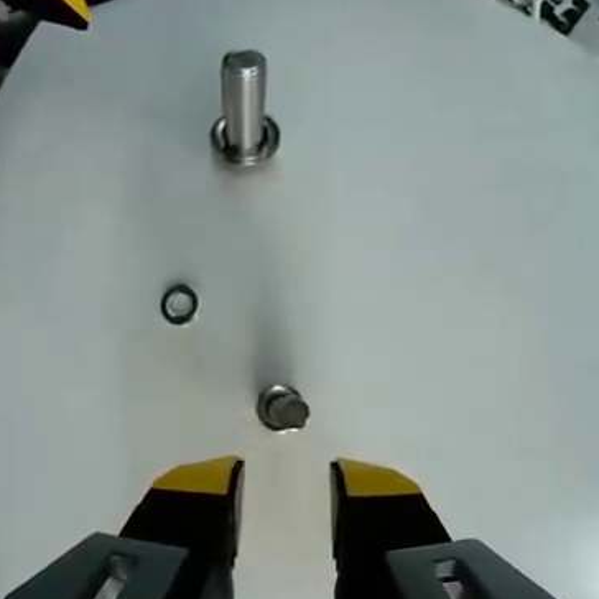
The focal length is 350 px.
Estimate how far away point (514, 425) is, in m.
0.149
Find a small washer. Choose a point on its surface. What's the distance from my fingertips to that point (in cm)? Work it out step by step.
Where the fingertips would meet: at (282, 469), depth: about 12.5 cm
Small washer: at (180, 303), depth: about 15.6 cm
Ahead = object depth - fingertip depth = 15.6 - 12.5 = 3.1 cm
Right of the fingertips: about -4.6 cm
Down from the fingertips: about -6.5 cm
Straight-line distance = sqrt(ahead^2 + right^2 + down^2) = sqrt(3.1^2 + (-4.6)^2 + (-6.5)^2) = 8.5 cm
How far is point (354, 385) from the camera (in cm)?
15.1
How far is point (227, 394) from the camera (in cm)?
14.7
